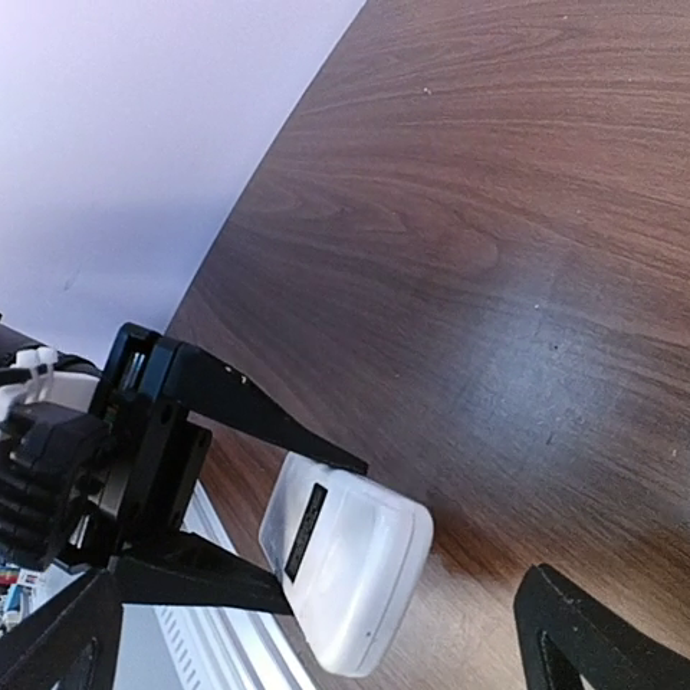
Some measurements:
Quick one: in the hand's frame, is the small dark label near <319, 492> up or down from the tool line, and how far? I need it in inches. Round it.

1 down

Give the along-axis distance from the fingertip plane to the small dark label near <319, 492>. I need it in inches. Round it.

3

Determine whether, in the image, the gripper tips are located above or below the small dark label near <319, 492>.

below

